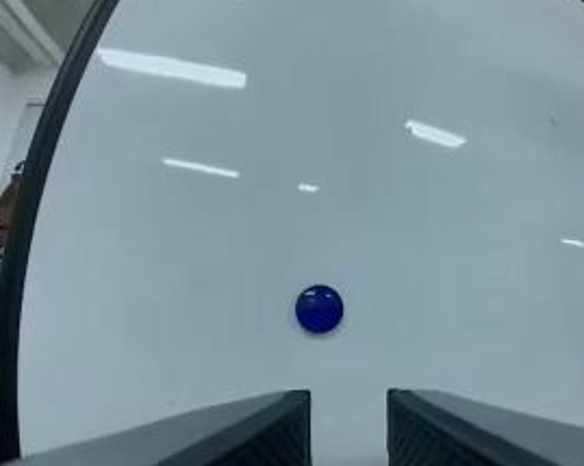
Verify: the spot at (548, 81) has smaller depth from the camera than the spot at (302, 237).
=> No
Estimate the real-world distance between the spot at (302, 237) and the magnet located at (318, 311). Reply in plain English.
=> Around 4.8 cm, point to point.
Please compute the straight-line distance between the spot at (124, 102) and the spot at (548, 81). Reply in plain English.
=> I'd say 38.5 cm.
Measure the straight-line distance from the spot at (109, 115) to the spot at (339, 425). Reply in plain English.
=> I'd say 25.7 cm.
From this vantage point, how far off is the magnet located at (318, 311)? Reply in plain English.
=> 20.1 cm, roughly.
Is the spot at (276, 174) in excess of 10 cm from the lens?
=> Yes
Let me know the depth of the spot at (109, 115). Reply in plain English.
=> The camera is 21.5 cm from the spot at (109, 115).
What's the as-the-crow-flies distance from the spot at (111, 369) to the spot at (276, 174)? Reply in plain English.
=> That's roughly 16.1 cm.
